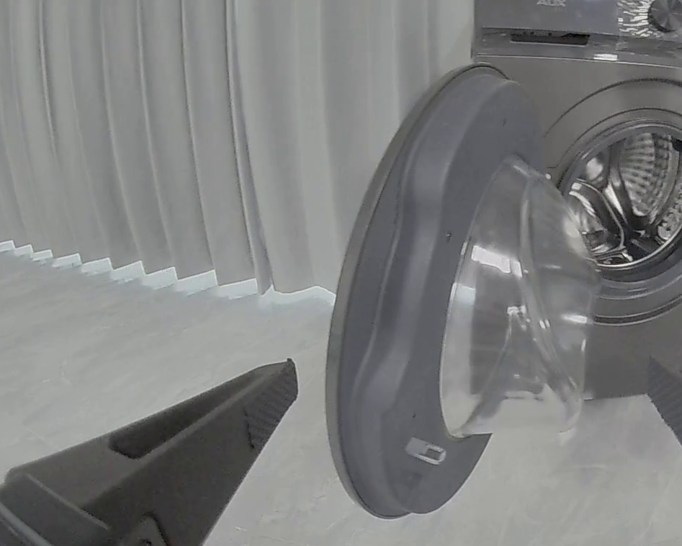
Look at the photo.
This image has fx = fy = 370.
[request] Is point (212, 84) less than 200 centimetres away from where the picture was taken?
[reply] Yes
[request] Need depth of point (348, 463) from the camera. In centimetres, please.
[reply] Its depth is about 23.5 centimetres.
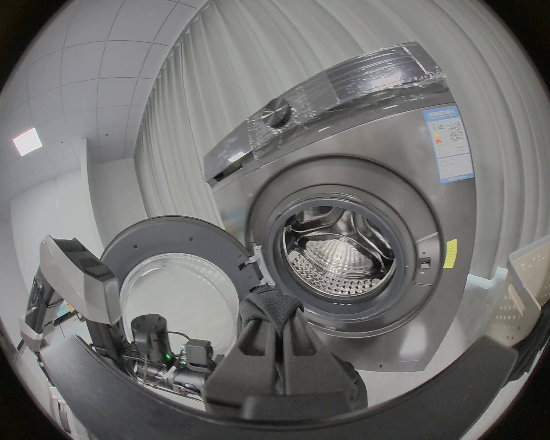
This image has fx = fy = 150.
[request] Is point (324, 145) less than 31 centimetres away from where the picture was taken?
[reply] Yes
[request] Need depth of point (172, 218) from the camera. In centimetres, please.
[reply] Its depth is about 31.1 centimetres.
